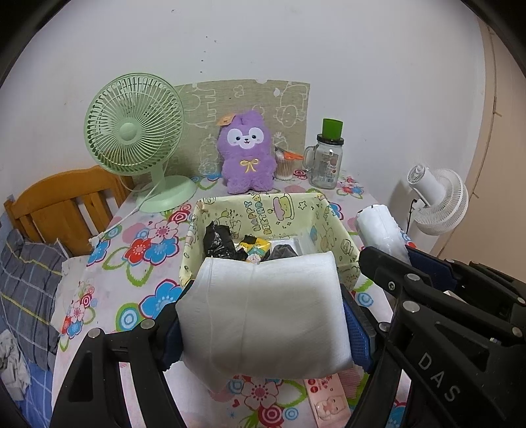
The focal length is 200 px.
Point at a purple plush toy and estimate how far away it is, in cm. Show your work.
Position in the image: (243, 142)
Edge pixels: (222, 157), (270, 148)
Apparent size = √((270 - 222)² + (157 - 148)²) = 49 px
True size ≈ 11.9 cm
Depth = focal length × true size / apparent size = 200 × 11.9 / 49 = 48.6 cm
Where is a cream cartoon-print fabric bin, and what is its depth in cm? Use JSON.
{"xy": [274, 216], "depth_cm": 31.8}
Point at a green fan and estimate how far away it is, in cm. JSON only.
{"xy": [134, 122], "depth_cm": 26.5}
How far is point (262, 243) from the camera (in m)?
0.31
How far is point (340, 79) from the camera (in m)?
0.45
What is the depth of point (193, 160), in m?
0.56
